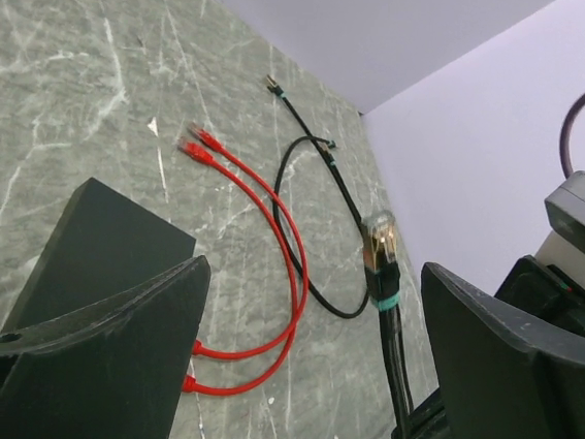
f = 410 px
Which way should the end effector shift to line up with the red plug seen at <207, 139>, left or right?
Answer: left
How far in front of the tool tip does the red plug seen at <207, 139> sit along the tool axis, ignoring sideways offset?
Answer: The red plug seen at <207, 139> is 28 centimetres ahead.
